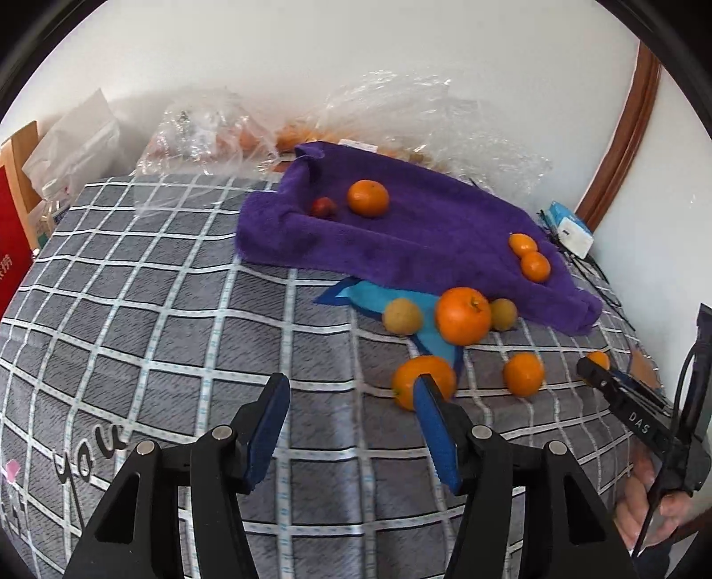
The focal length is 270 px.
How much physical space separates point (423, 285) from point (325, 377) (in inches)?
4.20

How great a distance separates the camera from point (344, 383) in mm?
148

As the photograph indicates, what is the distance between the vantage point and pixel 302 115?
1.169ft

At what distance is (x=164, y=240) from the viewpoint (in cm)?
18.6

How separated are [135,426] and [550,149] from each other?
2.498 feet

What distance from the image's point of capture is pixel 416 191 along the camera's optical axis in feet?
1.092

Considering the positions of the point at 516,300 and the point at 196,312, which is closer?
the point at 196,312

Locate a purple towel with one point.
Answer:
(401, 232)

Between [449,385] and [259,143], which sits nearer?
[449,385]

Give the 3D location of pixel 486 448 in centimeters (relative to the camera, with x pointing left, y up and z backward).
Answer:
(-3.9, -4.0, -6.5)

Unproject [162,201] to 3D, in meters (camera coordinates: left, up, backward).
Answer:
(0.188, 0.107, -0.209)

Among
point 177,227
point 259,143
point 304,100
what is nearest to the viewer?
point 177,227

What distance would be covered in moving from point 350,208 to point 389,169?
0.117 meters

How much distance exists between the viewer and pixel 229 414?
4.75 inches

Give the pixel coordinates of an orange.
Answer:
(424, 364)

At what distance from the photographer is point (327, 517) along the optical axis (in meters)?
0.097

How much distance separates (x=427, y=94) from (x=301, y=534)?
507mm

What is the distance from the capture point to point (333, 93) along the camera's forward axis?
32.2 centimetres

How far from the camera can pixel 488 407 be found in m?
0.157
